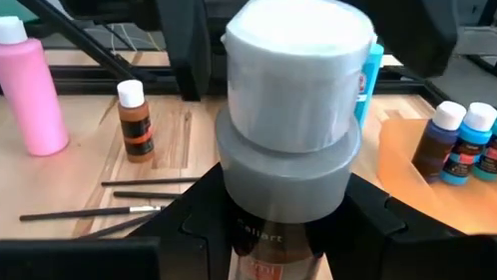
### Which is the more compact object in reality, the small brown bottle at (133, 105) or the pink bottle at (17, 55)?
The small brown bottle

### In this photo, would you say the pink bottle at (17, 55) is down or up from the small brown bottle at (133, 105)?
Up

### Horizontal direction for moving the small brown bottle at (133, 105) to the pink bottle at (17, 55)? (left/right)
Left

